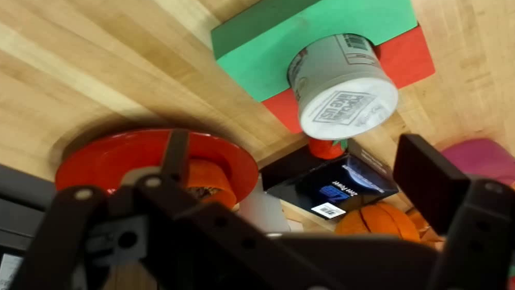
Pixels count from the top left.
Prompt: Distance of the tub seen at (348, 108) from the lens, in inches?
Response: The depth is 12.0 inches.

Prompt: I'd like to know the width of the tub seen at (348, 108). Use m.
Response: Roughly 0.072 metres.

